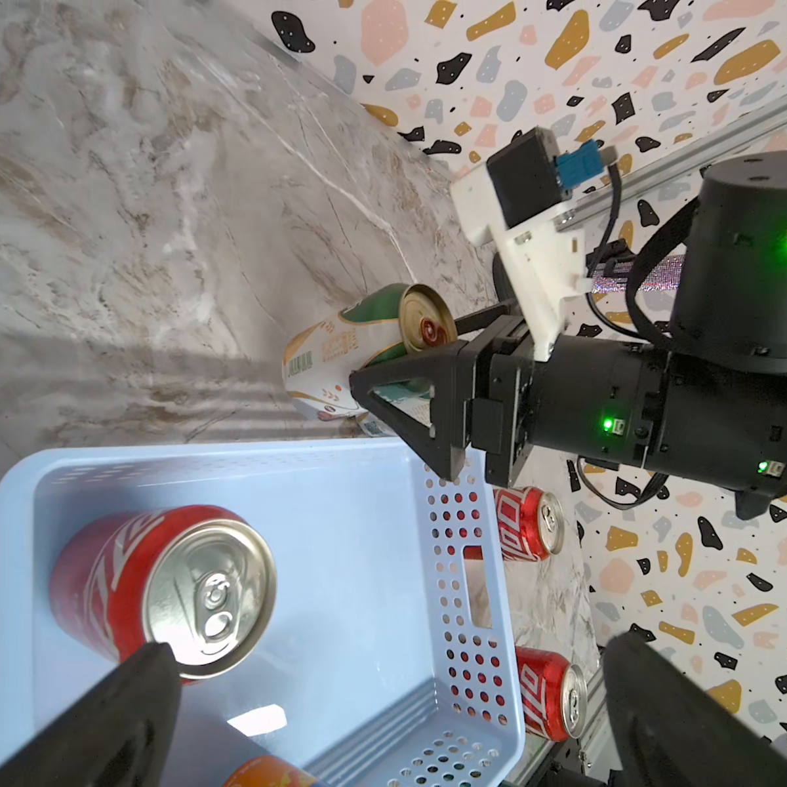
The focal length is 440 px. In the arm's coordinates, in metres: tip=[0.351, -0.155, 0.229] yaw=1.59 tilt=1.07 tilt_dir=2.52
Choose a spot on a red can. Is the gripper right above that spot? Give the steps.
Red can: at (109, 578)
Going straight down, the gripper lands at: (184, 622)
Offset right in the image ≈ -0.022 m
Offset up in the image ≈ 0.014 m
Image right, in the arm's axes = (cos(yaw), sin(yaw)) = (cos(1.59), sin(1.59)) = (-0.019, 1.000)
Image up, in the arm's axes = (-sin(yaw), cos(yaw)) = (-1.000, -0.019)
Move = offset right * image right + offset up * image up = -0.022 * (-0.019, 1.000) + 0.014 * (-1.000, -0.019) = (-0.014, -0.022) m
Target = tip + move = (0.351, -0.155) + (-0.014, -0.022) = (0.337, -0.177) m
Length of the move = sqrt((-0.014)^2 + (-0.022)^2) = 0.026 m
Lined up (within 0.02 m)? 0.026 >= 0.02, so no
